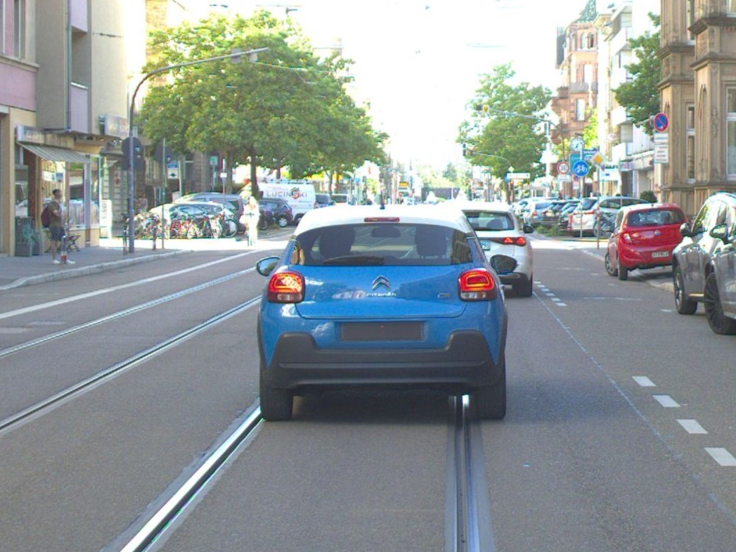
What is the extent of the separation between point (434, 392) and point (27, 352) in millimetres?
8624

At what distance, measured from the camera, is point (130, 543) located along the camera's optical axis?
10.8 metres

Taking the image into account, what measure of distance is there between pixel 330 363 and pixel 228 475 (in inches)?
86.8

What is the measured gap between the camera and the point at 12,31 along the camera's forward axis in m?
57.7

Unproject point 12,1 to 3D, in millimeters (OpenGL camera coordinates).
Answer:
(-8466, 6497, -57700)

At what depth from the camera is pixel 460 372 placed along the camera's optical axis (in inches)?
613

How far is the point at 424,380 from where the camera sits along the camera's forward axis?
15617 millimetres

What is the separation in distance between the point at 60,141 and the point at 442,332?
49.4m

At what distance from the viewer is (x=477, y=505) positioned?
40.3ft

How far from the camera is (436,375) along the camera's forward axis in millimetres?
15611

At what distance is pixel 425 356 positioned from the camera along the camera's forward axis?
616 inches

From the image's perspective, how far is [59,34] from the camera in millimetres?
64164

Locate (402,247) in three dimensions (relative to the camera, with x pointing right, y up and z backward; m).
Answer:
(0.23, 0.19, -15.92)

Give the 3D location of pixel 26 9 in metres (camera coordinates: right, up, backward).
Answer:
(-8.43, 6.53, -59.80)

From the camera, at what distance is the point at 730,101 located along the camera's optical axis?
53.6 metres
